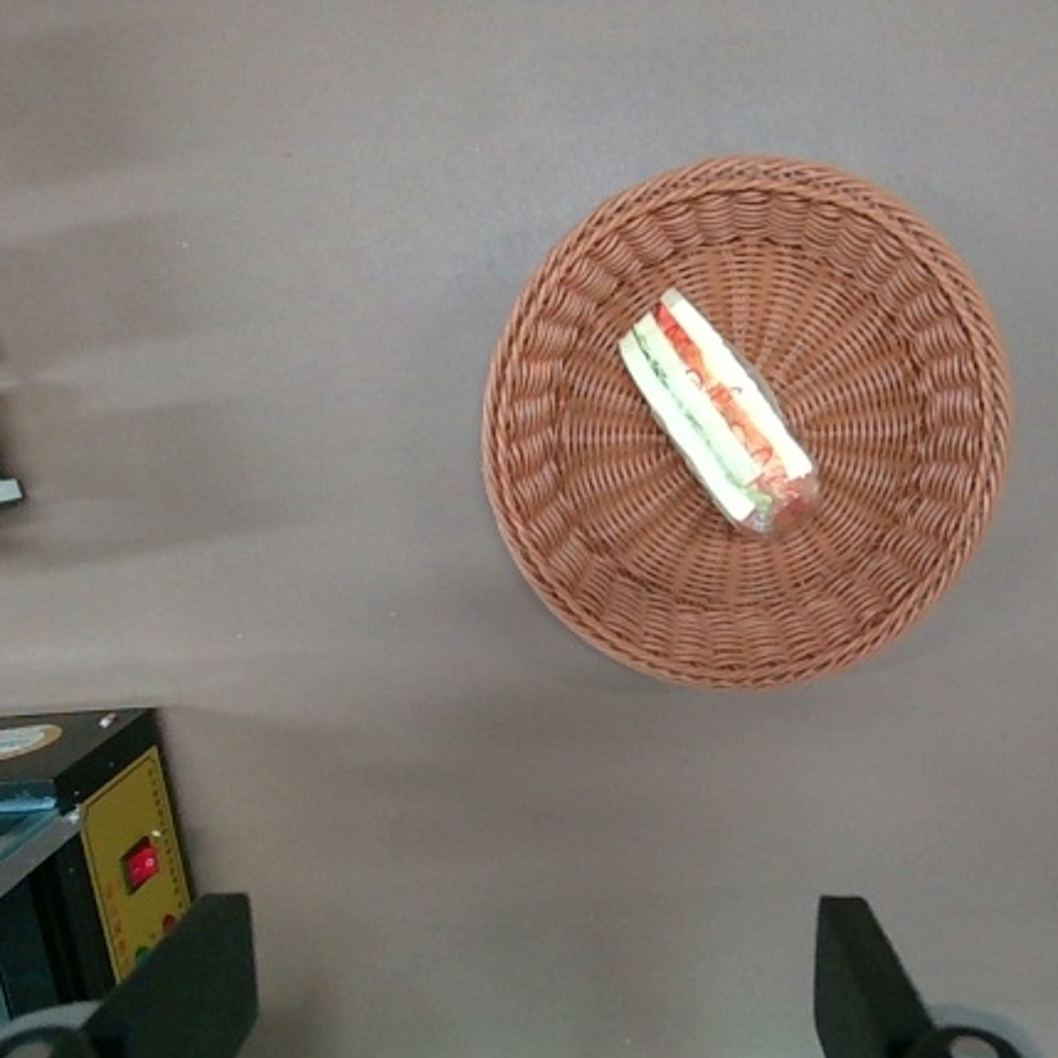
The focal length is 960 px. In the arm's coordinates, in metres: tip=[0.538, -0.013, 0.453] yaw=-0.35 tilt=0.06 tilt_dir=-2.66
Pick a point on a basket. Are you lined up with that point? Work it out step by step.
Basket: at (558, 467)
Where the gripper would land: (620, 537)
Gap right in the picture ~ -0.036 m
Gap up in the picture ~ 0.044 m
Picture right, in the arm's axes = (cos(yaw), sin(yaw)) = (cos(-0.35), sin(-0.35)) = (0.939, -0.343)
Picture up, in the arm's axes = (-sin(yaw), cos(yaw)) = (0.343, 0.939)
Move = gap right * picture right + gap up * picture up = -0.036 * (0.939, -0.343) + 0.044 * (0.343, 0.939) = (-0.019, 0.054) m
Target = tip + move = (0.538, -0.013) + (-0.019, 0.054) = (0.519, 0.041) m
Distance to move = sqrt((-0.019)**2 + 0.054**2) = 0.057 m
Lined up (within 0.02 m)? 0.057 >= 0.02, so no
